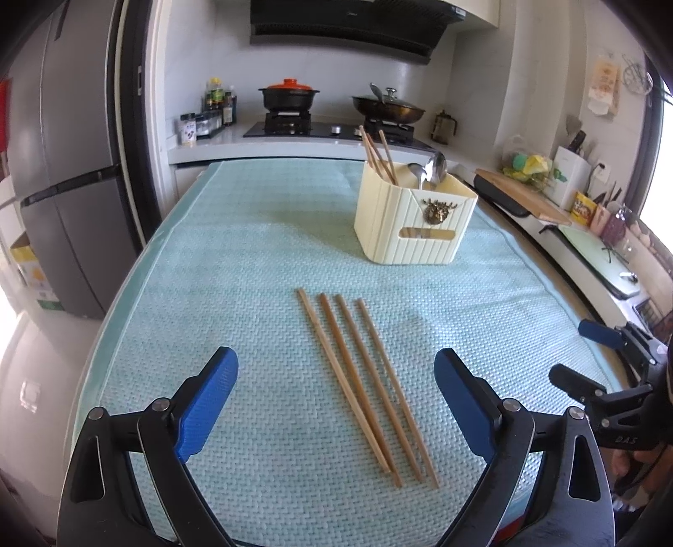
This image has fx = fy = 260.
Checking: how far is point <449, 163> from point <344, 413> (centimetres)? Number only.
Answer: 90.2
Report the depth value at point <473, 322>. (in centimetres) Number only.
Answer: 31.1
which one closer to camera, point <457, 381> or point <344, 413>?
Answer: point <457, 381>
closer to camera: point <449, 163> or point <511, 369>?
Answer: point <511, 369>
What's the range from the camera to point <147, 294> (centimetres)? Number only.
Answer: 28.1
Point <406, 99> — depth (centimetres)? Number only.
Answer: 110.6
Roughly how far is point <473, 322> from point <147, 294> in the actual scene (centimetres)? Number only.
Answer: 43.9
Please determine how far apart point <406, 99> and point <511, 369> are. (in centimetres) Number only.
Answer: 137.4
